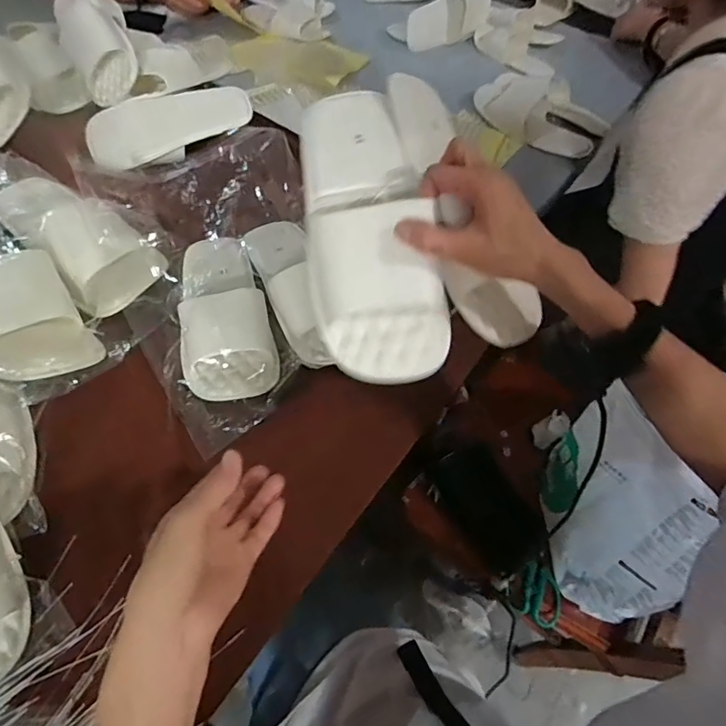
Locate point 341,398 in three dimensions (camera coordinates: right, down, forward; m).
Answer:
(-0.023, 0.038, 0.523)

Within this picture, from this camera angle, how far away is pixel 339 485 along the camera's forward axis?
50.6cm

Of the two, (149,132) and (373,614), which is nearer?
(149,132)

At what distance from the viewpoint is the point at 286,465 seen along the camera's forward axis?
50.3 cm

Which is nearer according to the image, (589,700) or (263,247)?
(263,247)

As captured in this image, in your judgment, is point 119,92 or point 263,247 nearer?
point 263,247

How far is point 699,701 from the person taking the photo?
0.319m

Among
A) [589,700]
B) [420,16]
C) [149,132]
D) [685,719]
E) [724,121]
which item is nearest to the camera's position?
[685,719]

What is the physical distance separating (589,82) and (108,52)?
128.5 centimetres

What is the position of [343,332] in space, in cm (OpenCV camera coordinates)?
(-1.6, -2.6, 39.9)

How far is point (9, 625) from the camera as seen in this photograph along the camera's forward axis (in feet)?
1.219

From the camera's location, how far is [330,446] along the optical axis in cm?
51.5

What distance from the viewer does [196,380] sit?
0.500 metres

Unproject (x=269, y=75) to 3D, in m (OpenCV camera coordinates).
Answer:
(-0.217, -0.664, 1.101)

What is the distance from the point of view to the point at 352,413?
1.708 ft

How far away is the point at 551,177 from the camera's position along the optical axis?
100.7 centimetres

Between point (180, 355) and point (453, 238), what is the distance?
322mm

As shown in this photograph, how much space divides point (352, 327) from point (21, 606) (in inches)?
13.59

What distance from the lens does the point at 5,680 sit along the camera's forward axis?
0.356 meters

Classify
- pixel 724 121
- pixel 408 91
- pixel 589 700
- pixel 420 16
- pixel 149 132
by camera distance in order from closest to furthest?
pixel 408 91
pixel 724 121
pixel 149 132
pixel 589 700
pixel 420 16

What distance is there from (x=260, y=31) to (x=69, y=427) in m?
1.103

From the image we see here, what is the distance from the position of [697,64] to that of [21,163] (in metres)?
0.877

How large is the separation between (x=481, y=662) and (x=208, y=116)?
3.891 feet
